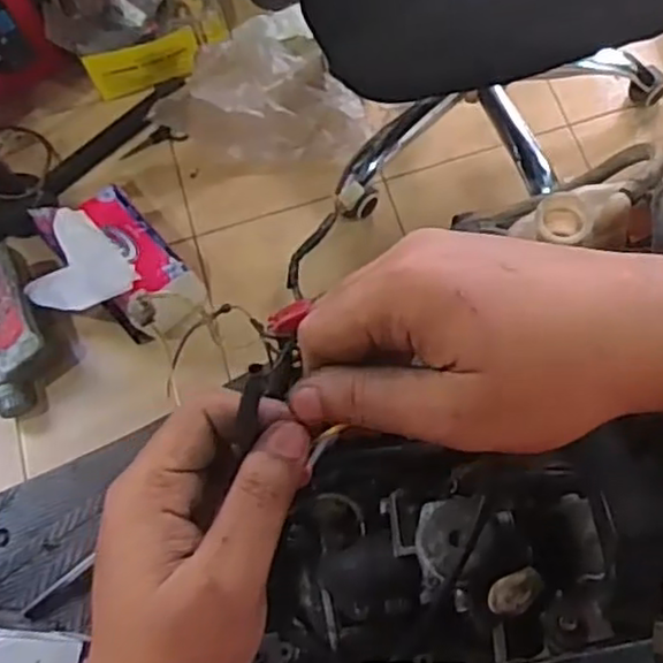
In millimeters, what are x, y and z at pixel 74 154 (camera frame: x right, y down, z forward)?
(-400, -275, 1262)

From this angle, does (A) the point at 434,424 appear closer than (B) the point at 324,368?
Yes

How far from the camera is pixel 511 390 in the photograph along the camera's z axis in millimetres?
233

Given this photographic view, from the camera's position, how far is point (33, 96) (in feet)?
4.310

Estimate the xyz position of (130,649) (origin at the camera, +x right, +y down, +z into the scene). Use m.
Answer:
(-0.070, 0.112, 0.275)

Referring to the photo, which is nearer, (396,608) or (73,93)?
(396,608)

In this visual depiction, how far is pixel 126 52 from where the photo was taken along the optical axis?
122.0 centimetres

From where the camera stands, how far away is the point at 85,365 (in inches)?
45.20

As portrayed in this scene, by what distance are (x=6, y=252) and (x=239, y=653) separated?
1.002 meters

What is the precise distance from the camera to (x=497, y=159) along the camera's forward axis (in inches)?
45.17

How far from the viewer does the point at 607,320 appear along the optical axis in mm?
226

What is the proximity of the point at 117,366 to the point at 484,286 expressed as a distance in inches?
38.56

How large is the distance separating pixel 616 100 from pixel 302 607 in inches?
36.89

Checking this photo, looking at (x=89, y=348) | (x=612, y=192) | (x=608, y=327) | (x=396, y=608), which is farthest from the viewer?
(x=89, y=348)

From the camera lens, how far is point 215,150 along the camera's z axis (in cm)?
122.8

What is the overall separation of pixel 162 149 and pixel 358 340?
42.34 inches

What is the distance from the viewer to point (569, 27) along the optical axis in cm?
83.3

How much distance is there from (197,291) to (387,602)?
0.641 m

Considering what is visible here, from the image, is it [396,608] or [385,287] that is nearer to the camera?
[385,287]

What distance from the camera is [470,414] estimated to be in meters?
0.240

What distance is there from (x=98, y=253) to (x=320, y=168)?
35.5cm

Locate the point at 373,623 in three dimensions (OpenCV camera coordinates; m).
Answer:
(0.031, 0.211, 0.554)

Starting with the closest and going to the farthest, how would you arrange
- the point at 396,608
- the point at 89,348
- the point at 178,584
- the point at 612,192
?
the point at 178,584 < the point at 612,192 < the point at 396,608 < the point at 89,348
